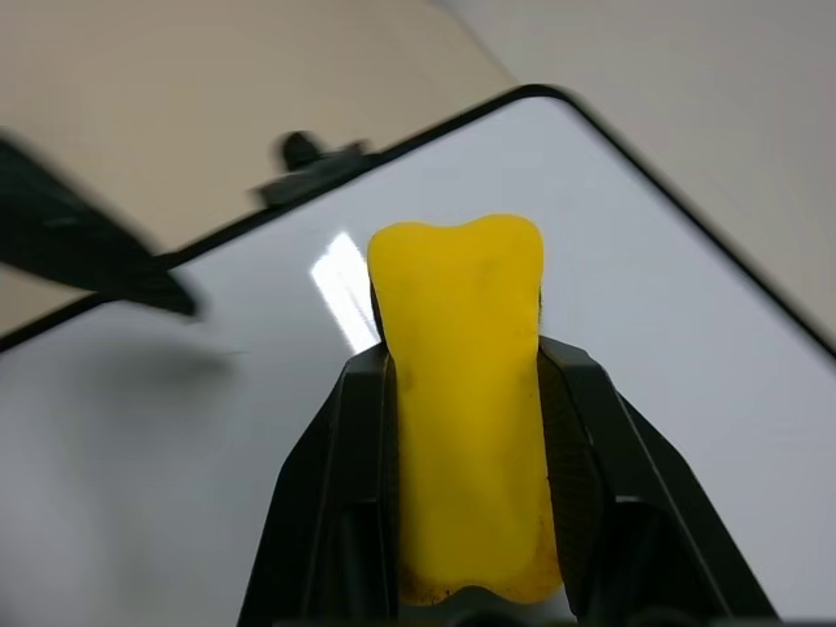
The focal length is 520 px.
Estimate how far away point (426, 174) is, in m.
0.138
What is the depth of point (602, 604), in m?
0.068
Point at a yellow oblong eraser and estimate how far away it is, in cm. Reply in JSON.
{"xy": [457, 288], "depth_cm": 9.6}
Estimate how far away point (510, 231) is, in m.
0.102
